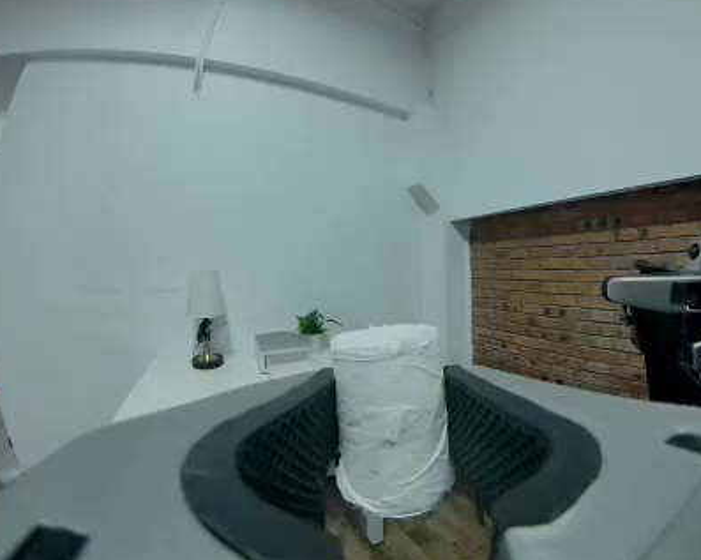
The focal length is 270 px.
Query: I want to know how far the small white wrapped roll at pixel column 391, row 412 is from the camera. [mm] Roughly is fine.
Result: Close to 87 millimeters.
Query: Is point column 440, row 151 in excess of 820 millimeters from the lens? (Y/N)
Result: Y.
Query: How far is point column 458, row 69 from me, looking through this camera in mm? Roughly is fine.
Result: Point column 458, row 69 sits about 1274 millimeters away.
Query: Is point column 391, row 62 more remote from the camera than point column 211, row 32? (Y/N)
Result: Y.
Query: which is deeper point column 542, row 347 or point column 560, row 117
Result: The farther one is point column 542, row 347.
